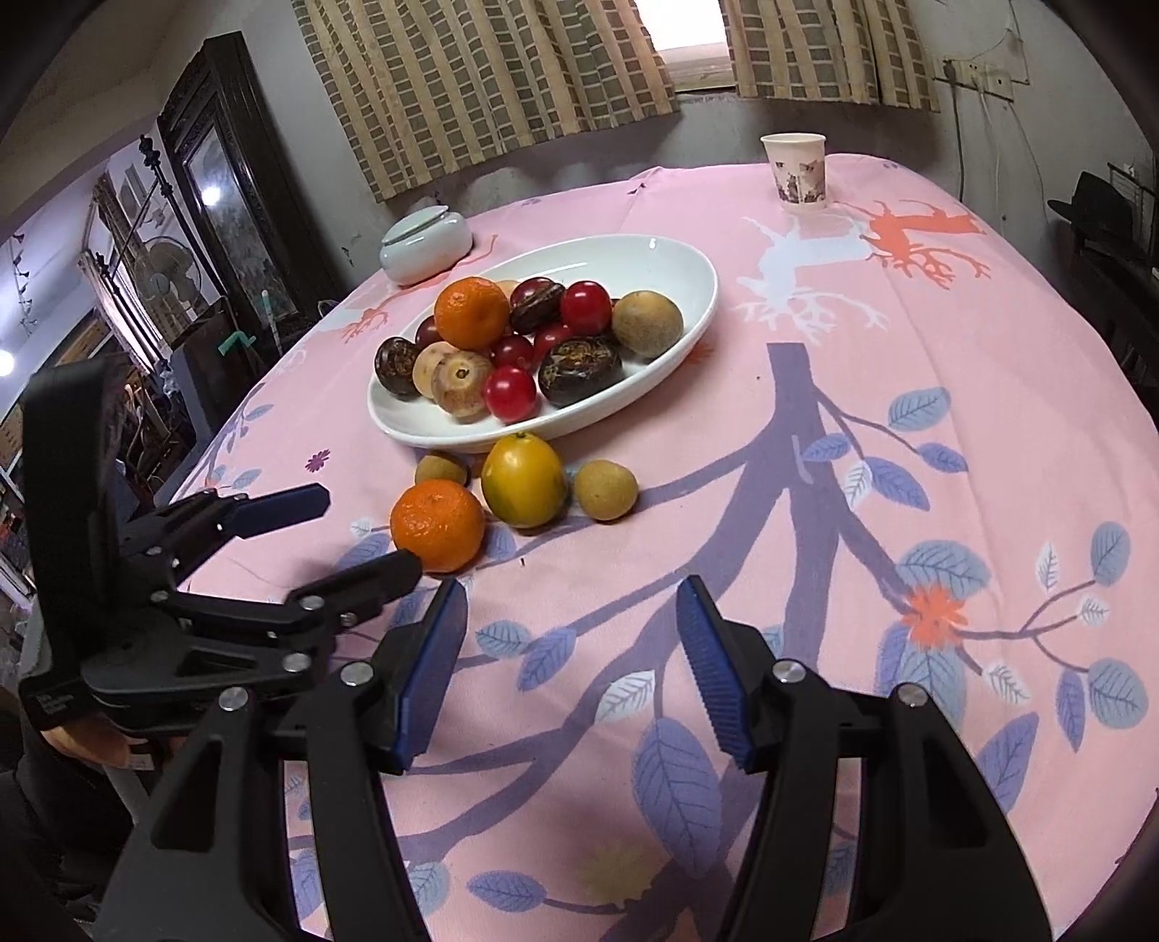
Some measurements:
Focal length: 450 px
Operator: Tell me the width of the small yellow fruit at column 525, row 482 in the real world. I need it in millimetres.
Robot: 37 mm
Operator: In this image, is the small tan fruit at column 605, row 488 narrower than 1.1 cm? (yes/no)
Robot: no
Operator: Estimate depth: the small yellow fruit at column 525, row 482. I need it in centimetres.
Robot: 18.6 cm
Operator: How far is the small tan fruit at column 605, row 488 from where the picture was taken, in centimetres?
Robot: 18.5 cm
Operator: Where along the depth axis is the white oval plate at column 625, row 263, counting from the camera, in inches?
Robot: 13.2 in
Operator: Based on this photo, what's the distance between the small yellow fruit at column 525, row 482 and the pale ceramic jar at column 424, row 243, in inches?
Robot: 19.5 in
